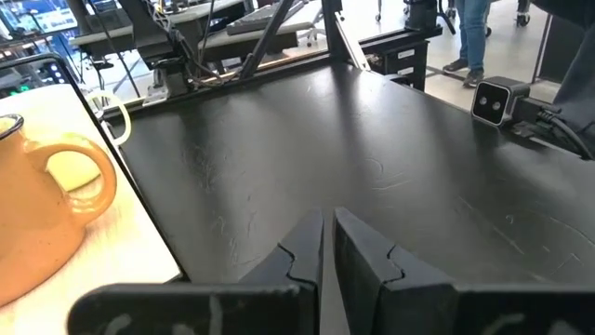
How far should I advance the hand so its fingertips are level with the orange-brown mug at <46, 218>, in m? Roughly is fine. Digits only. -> 0.07
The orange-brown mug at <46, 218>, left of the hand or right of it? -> left
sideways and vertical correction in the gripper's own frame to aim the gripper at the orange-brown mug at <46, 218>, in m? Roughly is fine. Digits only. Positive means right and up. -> -0.17, -0.04
